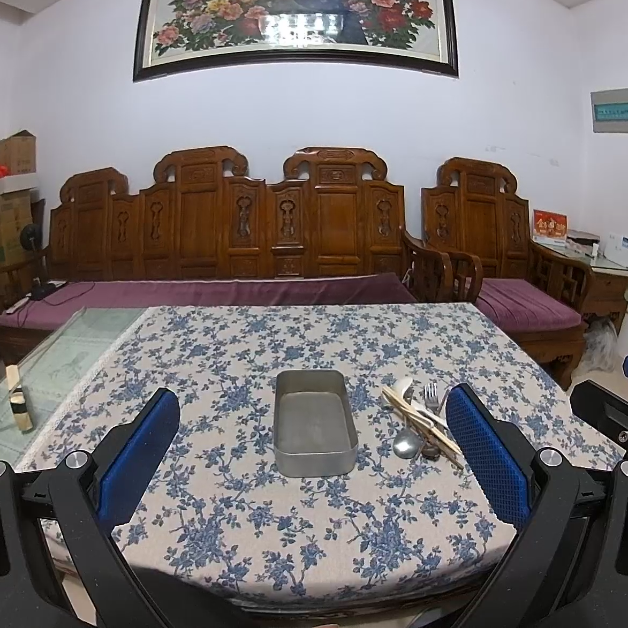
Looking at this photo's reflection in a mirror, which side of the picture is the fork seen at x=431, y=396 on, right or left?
left

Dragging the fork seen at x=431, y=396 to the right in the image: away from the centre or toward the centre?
away from the centre

